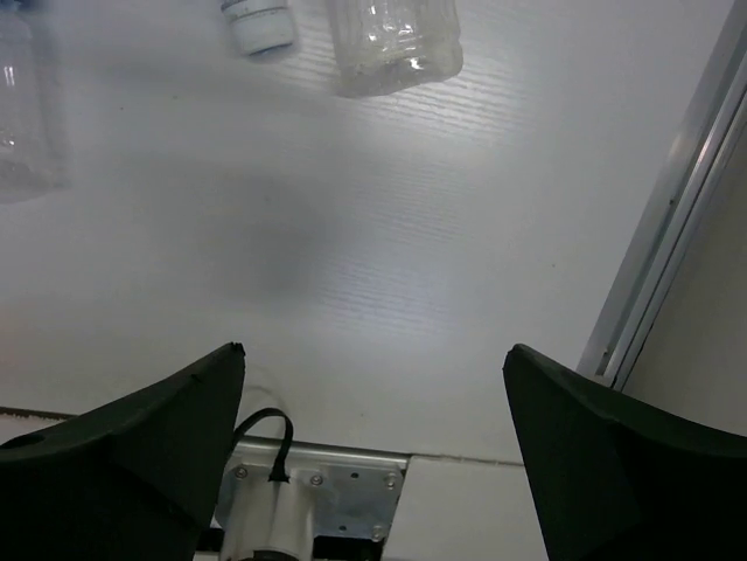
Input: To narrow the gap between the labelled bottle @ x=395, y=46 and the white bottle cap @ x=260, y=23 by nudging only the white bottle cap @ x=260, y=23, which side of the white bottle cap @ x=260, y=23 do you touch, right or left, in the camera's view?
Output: Left
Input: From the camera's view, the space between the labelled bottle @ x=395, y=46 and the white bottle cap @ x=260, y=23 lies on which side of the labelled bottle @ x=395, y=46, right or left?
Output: Left
